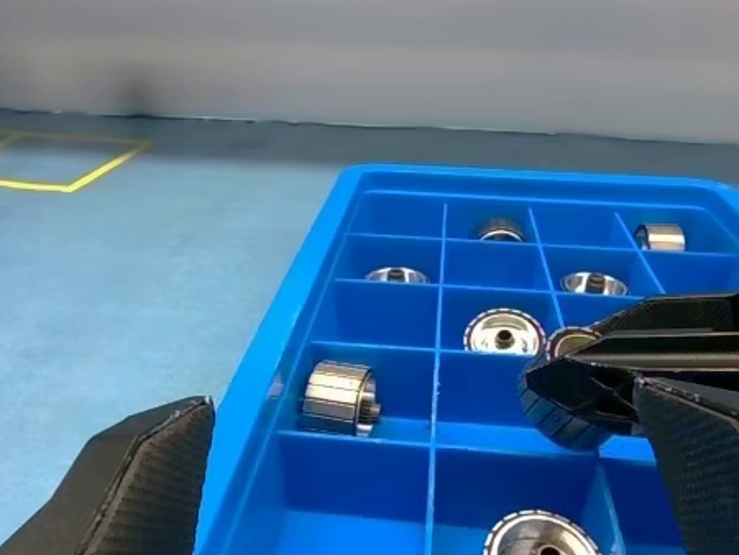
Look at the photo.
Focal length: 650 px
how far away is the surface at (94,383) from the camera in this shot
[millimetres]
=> Approximately 298 millimetres.
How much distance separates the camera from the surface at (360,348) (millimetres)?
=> Approximately 248 millimetres.
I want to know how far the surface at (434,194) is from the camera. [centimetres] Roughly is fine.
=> Approximately 38 centimetres.
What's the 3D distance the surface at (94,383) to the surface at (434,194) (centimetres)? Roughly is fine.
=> Approximately 21 centimetres.
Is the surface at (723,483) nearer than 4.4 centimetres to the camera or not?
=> No.
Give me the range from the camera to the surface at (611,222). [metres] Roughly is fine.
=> Approximately 0.38 metres.
